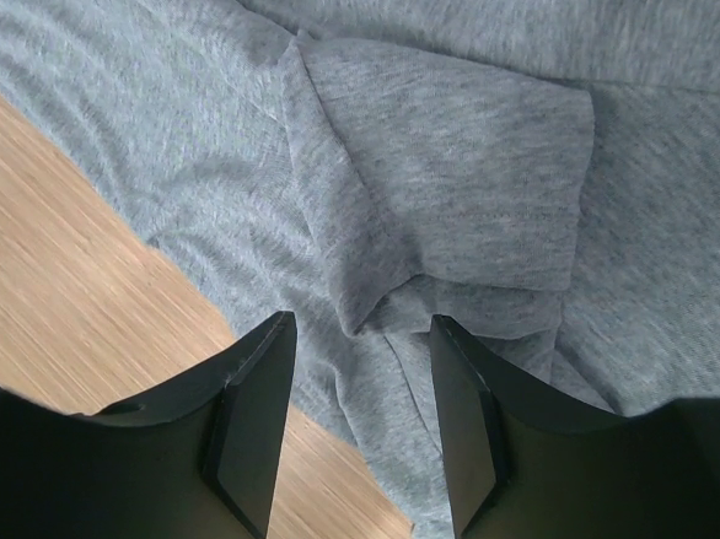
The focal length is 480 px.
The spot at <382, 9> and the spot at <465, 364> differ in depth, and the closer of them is the spot at <465, 364>.
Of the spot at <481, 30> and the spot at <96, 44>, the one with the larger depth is the spot at <96, 44>.
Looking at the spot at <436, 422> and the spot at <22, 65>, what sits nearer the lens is the spot at <436, 422>.
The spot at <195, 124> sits 22 cm from the camera.
